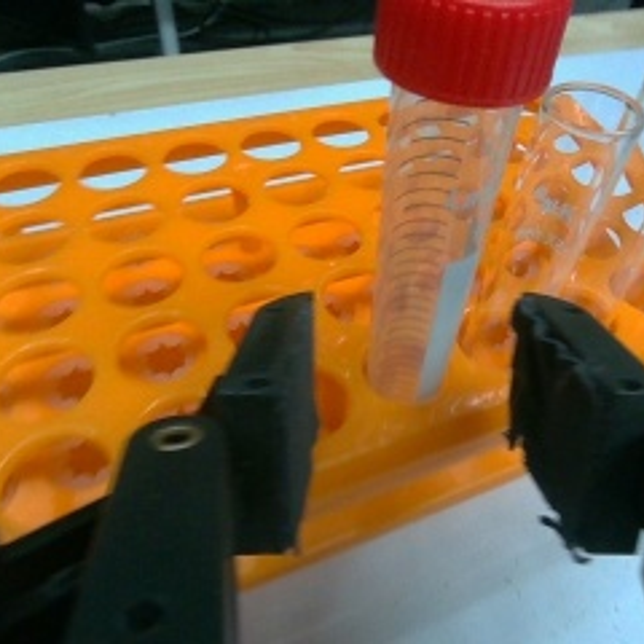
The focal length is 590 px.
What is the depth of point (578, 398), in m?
0.076
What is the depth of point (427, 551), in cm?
14.5
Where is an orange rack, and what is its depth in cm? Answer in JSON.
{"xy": [33, 291], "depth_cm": 13.0}
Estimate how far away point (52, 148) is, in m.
0.162
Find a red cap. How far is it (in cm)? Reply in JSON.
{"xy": [468, 52], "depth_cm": 6.0}
